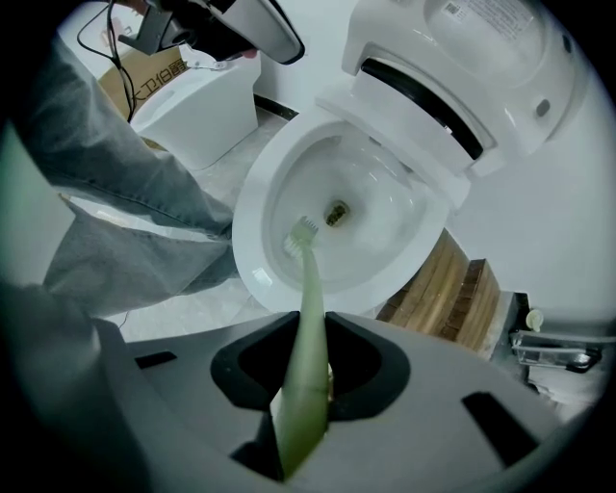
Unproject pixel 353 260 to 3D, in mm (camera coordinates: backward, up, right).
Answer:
(-354, -44, 105)

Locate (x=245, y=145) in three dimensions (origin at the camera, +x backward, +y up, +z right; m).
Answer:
(-0.692, 0.545, -0.368)

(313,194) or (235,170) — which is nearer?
(313,194)

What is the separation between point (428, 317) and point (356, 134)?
2.617 ft

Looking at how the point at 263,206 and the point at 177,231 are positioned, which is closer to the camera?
the point at 263,206

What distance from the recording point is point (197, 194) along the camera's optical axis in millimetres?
356

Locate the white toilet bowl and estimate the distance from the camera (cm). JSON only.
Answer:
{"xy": [357, 206], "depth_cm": 46.2}

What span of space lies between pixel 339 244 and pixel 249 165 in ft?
2.056

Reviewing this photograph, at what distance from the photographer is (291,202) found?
378 mm

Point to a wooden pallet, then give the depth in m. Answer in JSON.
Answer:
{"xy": [444, 289], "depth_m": 0.562}

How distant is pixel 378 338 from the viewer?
6.4cm

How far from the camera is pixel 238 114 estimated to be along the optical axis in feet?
1.714

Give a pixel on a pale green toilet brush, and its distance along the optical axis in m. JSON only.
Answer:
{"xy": [305, 319], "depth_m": 0.105}

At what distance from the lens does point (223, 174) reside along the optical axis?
660 millimetres

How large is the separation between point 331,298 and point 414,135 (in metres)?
0.361

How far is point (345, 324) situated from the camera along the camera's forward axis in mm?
85

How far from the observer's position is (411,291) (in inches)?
21.61

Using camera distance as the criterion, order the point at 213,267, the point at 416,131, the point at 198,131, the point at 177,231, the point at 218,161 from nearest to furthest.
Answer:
the point at 416,131 → the point at 213,267 → the point at 198,131 → the point at 177,231 → the point at 218,161

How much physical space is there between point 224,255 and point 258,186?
0.284m

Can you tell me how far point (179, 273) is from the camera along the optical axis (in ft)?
0.816
